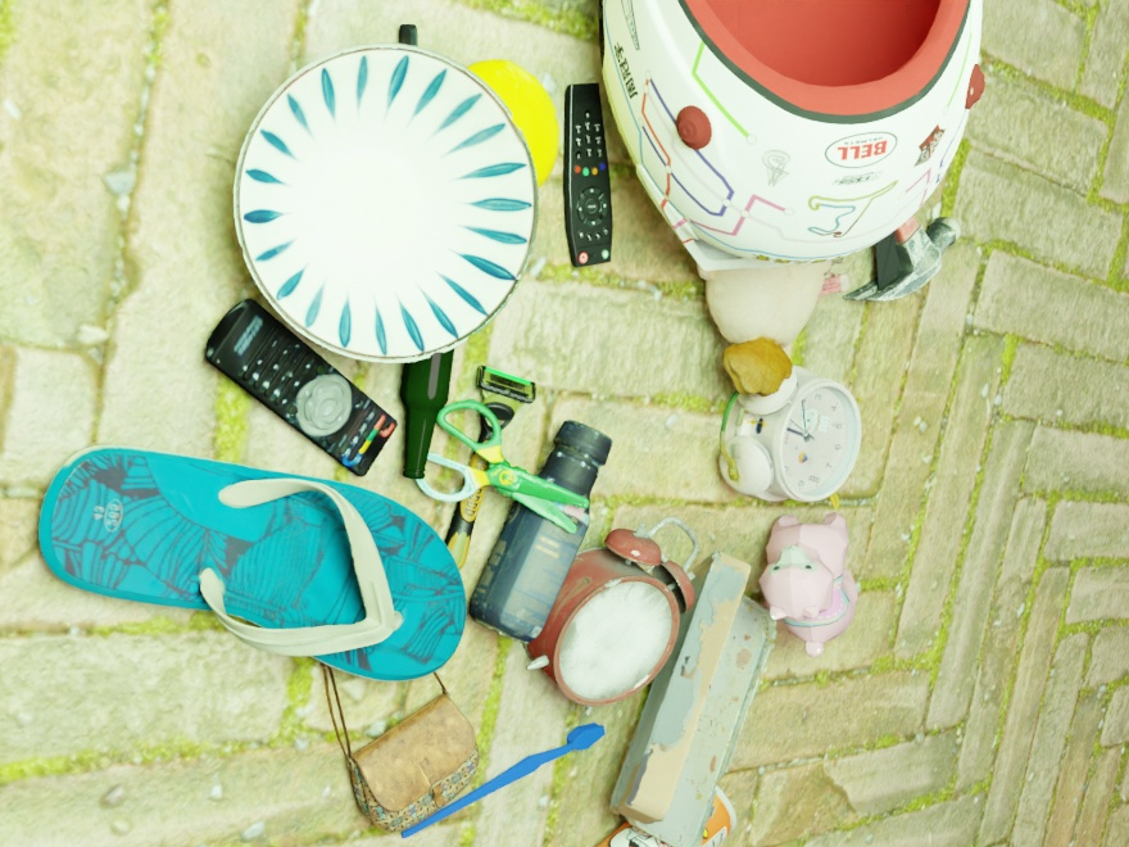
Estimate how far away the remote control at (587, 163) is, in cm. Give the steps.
Edge pixels: (584, 83), (592, 265)
Physical size parallel to the image plane ≈ 12.9 cm
Size in the image = √((592 − 584)² + (265 − 83)²) = 182 px
Focal length ≈ 1180 px
Depth = focal length × physical size ÷ size in the image = 1180 × 12.9 ÷ 182 = 83.6 cm
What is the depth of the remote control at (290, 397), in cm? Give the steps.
Edge pixels: (219, 321), (381, 450)
Physical size parallel to the image plane ≈ 12.8 cm
Size in the image = √((381 − 219)² + (450 − 321)²) = 207 px
Depth = focal length × physical size ÷ size in the image = 1180 × 12.8 ÷ 207 = 73.0 cm
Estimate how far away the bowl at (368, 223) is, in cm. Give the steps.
Edge pixels: (386, 43), (386, 362)
Physical size parallel to the image plane ≈ 18.8 cm
Size in the image = 362 − 43 = 319 px
Depth = focal length × physical size ÷ size in the image = 1180 × 18.8 ÷ 319 = 69.5 cm
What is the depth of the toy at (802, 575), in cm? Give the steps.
Edge pixels: (811, 523), (811, 656)
Physical size parallel to the image plane ≈ 11.1 cm
Size in the image = 656 − 523 = 133 px
Depth = focal length × physical size ÷ size in the image = 1180 × 11.1 ÷ 133 = 98.5 cm
